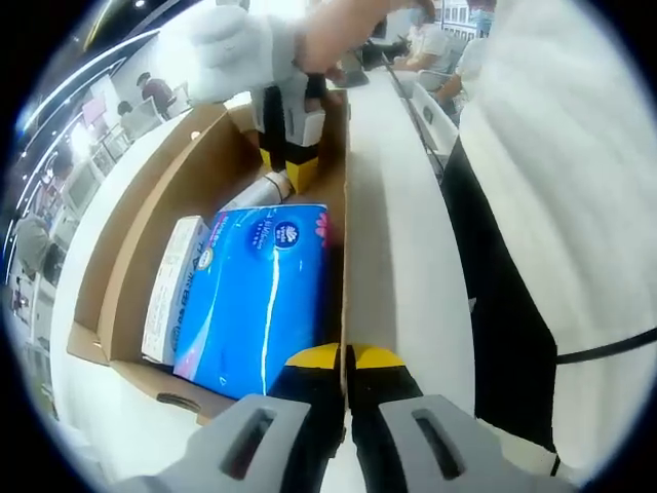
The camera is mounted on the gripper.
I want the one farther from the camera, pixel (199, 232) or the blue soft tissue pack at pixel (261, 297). Pixel (199, 232)
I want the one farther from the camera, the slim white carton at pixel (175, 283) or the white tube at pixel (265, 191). The white tube
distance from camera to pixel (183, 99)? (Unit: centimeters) Approximately 234 cm
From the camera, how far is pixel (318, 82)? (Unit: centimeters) Approximately 13 cm
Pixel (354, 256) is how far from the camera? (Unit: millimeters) Approximately 189 mm
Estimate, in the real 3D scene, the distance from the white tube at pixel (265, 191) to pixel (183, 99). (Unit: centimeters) Approximately 431 cm
